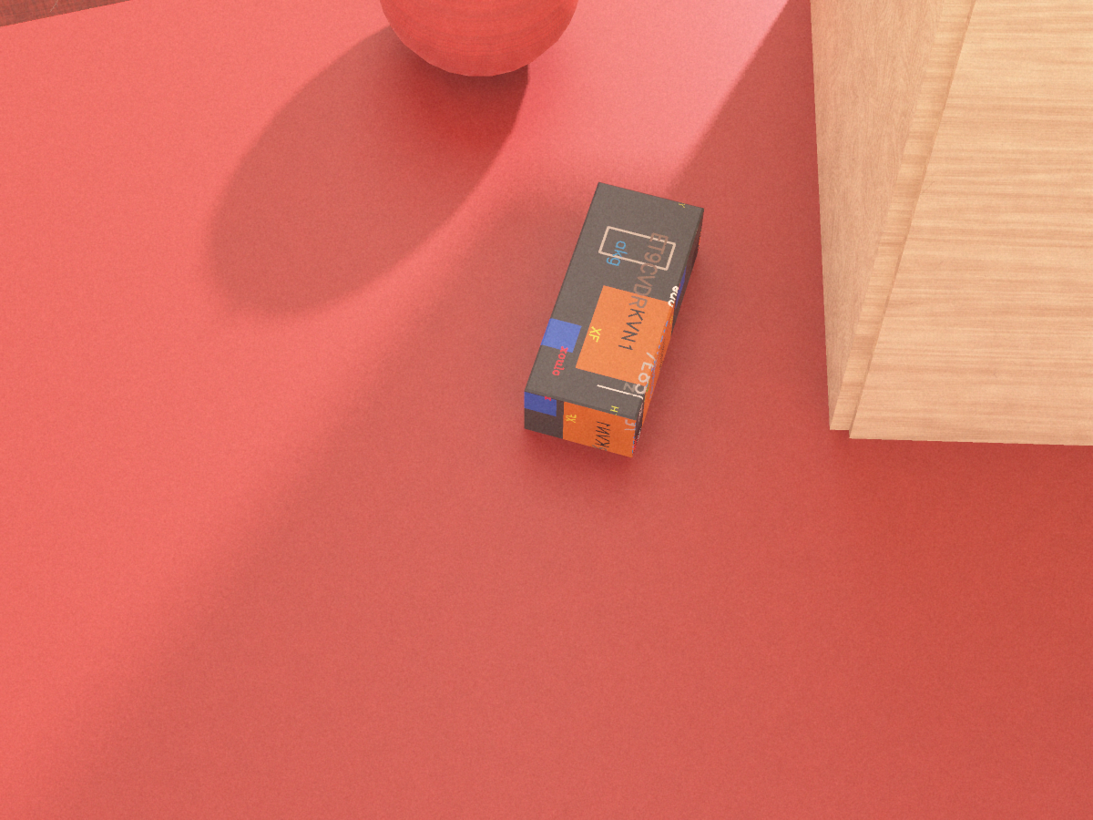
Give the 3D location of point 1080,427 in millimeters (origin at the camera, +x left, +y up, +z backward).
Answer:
(-196, -7, -754)

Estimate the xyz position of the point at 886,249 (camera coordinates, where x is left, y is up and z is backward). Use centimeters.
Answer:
(-11.0, 5.2, -66.3)

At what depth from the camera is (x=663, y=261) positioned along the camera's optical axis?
30.23 inches

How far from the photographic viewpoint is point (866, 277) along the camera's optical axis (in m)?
0.686

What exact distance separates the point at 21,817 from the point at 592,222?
11.70 inches

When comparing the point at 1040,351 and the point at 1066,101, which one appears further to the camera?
the point at 1040,351

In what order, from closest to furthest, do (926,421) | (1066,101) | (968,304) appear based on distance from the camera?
(1066,101)
(968,304)
(926,421)

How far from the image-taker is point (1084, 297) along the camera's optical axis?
2.223ft

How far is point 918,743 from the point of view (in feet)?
2.319

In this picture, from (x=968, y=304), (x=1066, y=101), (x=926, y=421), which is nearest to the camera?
(x=1066, y=101)

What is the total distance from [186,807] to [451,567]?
0.411ft

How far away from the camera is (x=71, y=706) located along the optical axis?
710mm

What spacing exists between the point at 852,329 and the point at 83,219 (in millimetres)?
308

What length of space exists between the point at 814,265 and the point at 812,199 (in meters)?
0.032

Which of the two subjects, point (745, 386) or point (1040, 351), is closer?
point (1040, 351)

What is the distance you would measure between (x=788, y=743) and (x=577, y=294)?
181mm

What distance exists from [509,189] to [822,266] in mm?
128

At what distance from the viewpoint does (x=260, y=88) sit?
0.844 m

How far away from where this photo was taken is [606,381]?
74.2 centimetres

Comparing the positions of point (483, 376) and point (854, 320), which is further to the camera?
point (483, 376)

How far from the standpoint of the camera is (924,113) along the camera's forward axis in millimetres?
601

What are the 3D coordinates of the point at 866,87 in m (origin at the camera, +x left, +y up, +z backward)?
(-0.109, 0.110, -0.699)

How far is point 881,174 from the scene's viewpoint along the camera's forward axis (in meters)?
0.661
